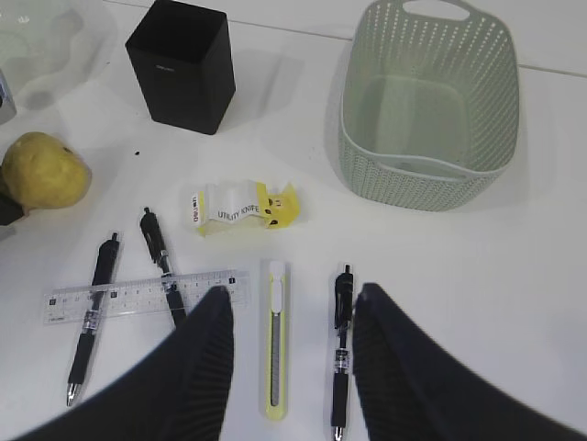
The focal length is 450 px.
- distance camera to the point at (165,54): 0.41 metres.
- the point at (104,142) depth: 0.48 metres.
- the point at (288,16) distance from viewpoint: 0.59 metres.
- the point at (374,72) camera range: 0.53 metres.
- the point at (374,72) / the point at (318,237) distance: 0.22 metres.
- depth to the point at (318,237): 0.43 metres.
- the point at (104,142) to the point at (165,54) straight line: 0.13 metres.
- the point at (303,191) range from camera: 0.45 metres.
